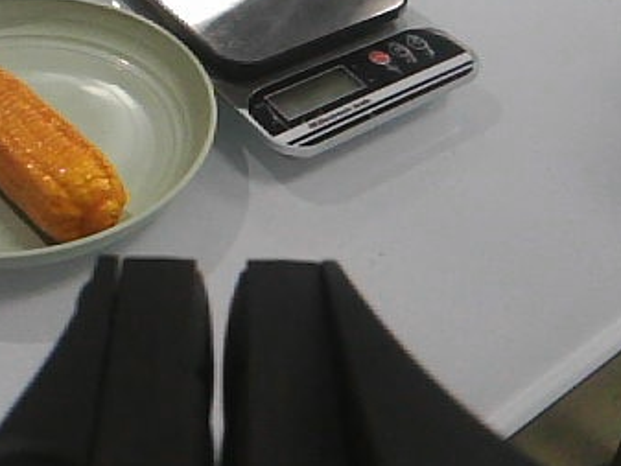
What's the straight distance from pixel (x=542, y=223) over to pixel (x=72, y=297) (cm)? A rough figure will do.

23 cm

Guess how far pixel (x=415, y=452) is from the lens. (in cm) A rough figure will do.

8 cm

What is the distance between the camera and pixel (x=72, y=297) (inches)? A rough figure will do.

15 in

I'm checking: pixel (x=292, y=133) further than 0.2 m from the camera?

Yes

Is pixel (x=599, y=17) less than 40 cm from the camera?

No

